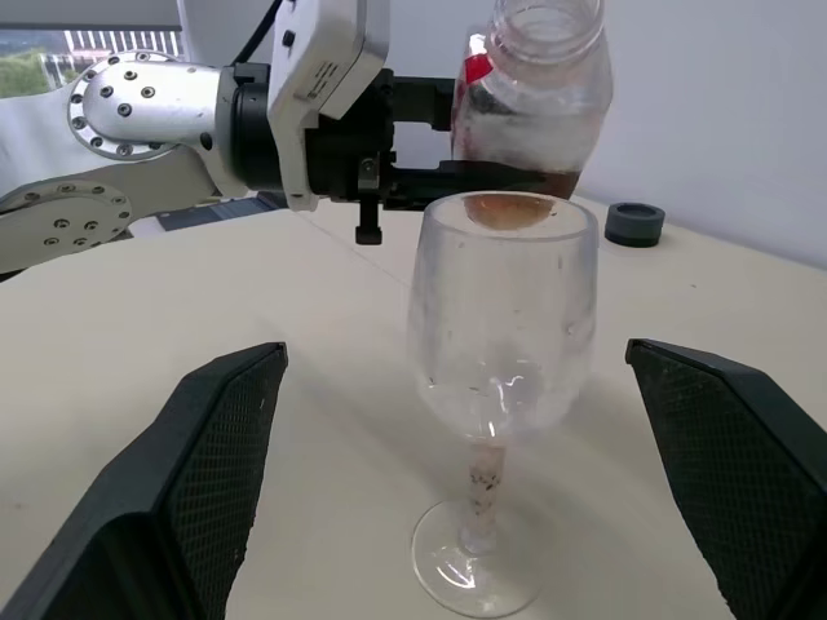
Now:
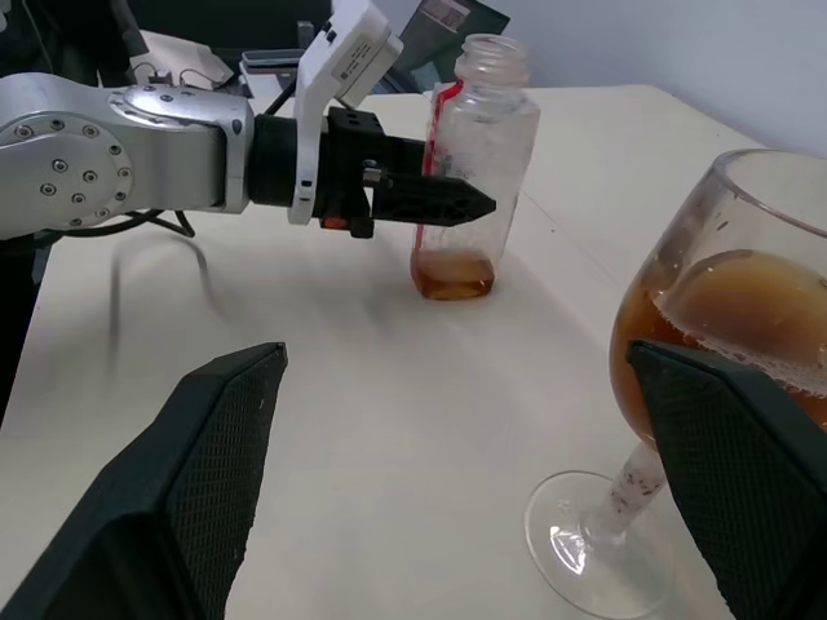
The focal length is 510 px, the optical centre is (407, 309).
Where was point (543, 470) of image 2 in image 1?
[423, 504]
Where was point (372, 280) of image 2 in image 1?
hidden
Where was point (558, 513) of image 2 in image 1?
[440, 536]
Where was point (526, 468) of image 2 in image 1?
[407, 506]
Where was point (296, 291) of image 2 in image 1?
hidden
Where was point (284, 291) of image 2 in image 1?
hidden
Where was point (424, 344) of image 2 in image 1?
[305, 422]
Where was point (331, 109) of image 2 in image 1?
moved
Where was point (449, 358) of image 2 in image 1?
[328, 429]
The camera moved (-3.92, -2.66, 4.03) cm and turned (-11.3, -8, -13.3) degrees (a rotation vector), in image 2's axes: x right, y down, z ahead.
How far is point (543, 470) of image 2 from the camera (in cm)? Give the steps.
Match in image 1: (423, 504)
Lens distortion: small
Without the rotation = (423, 504) rotated by (11.3, 8, 13.3) degrees = (460, 404)
Parallax in x = 460 - 543 = -83 px
Pixels from centre = 460 - 407 = 53 px
Depth = (focal length * move right - pixels from centre * move ahead) / parallax = (510 * (-3.92) - 53 * 4.03) / (-83) = (-1999.2 - 213.59) / (-83) = -2212.79 / (-83) = 26.7 cm
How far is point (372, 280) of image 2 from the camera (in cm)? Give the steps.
Match in image 1: hidden, so can't triangulate
Estimated depth ≈ 36.5 cm
